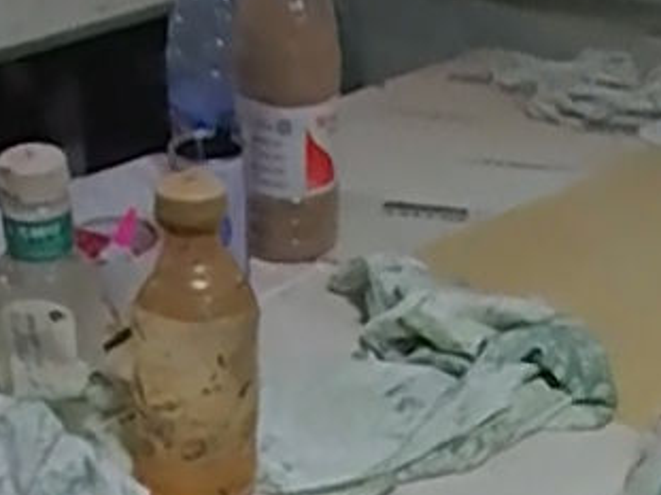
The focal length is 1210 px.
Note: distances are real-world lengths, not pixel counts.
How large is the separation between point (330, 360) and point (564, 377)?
165 mm

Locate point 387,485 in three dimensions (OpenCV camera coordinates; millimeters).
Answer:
(36, 150, 759)

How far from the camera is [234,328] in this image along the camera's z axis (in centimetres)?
66.1

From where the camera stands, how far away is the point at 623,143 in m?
1.344

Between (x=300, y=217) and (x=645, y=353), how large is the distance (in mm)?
322

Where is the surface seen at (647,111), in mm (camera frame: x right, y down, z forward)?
(351, -151, 1347)

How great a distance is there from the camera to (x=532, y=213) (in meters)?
1.071

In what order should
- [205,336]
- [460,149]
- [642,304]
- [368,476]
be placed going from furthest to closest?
[460,149] > [642,304] > [368,476] > [205,336]

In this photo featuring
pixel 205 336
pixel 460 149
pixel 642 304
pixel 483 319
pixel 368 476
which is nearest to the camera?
pixel 205 336

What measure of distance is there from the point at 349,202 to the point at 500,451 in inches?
14.88

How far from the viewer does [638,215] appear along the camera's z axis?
1033 mm

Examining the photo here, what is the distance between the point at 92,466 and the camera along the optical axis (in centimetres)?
70.9

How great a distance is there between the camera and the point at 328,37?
3.274 feet

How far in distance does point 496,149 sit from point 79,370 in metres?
0.685

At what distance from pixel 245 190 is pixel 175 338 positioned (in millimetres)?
382

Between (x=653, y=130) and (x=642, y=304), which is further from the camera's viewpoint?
(x=653, y=130)

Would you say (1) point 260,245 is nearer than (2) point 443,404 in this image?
No

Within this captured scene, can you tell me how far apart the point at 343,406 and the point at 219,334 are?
0.504 ft

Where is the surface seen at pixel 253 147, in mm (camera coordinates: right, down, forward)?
(-65, -85, 1035)

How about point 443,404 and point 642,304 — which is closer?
point 443,404

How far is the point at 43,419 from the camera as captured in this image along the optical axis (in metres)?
0.717

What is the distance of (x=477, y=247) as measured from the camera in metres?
1.066

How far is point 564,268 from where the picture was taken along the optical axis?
102.2cm
